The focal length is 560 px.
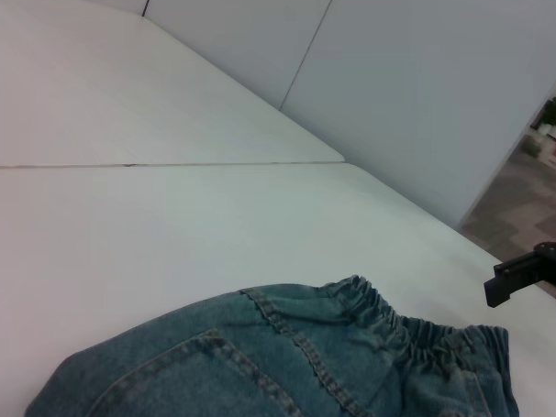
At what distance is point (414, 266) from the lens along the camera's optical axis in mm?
637

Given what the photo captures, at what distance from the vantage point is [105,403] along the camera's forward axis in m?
0.269

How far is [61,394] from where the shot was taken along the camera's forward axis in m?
0.270

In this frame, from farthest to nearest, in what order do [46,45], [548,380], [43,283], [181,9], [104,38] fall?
[181,9], [104,38], [46,45], [548,380], [43,283]

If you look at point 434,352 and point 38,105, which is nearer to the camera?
point 434,352

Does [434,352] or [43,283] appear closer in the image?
[43,283]

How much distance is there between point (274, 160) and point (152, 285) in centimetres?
38.3

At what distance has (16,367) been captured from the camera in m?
0.282

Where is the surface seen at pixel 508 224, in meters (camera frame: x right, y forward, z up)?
(1.127, 2.755, -0.081)

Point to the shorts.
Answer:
[293,372]

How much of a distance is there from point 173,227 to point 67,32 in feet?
1.691

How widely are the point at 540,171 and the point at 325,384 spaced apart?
436.8cm

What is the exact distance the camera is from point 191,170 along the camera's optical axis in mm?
595

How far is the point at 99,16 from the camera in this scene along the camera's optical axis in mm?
1022

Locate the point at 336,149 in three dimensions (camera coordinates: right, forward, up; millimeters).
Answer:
(101, 972, 102)

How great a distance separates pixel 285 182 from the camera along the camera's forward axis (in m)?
0.689

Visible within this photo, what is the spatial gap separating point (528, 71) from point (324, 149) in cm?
31.5

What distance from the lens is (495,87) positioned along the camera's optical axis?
81.9 centimetres
